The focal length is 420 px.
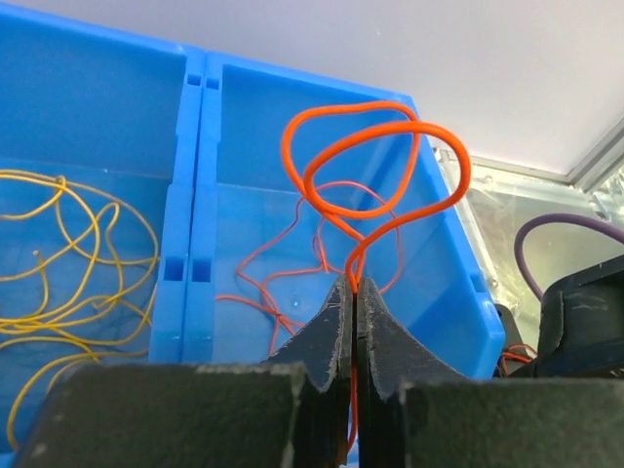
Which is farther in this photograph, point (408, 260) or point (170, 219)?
point (408, 260)

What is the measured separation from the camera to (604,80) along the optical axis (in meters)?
0.43

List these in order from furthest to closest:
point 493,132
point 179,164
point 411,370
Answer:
point 493,132 > point 179,164 > point 411,370

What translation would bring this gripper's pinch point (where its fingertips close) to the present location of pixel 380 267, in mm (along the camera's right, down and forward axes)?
(37, 7, 172)

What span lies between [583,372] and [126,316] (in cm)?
25.5

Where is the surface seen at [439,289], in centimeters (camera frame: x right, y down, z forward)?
(7.6, 3.3, 24.5)

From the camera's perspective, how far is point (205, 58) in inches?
10.96

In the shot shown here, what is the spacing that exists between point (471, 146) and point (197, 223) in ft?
1.30

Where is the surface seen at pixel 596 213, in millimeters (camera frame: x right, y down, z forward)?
(368, -27, 506)

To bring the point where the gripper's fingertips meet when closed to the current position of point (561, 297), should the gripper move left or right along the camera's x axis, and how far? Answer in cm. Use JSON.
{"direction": "right", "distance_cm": 12.2}

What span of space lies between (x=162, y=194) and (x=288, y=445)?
33.2cm

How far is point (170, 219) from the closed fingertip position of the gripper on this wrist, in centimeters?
9.2

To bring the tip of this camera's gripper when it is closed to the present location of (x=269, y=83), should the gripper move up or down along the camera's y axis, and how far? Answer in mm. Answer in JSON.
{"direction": "up", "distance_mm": 122}

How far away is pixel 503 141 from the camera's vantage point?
19.27 inches

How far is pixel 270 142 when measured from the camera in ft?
1.09

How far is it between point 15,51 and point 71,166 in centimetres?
9.0

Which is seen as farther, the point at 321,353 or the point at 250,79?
the point at 250,79

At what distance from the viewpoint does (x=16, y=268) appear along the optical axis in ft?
0.90

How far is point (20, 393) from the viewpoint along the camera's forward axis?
0.23m

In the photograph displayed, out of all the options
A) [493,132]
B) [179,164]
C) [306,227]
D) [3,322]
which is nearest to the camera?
[179,164]

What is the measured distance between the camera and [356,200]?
0.36 meters

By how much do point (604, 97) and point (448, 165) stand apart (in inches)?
7.66

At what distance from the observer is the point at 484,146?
1.618ft

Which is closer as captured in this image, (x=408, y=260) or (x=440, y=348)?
(x=440, y=348)

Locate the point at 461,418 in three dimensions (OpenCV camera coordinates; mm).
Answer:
(11, 14, 31)

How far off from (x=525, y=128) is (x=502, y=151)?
0.04m

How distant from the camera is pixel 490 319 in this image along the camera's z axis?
0.21m
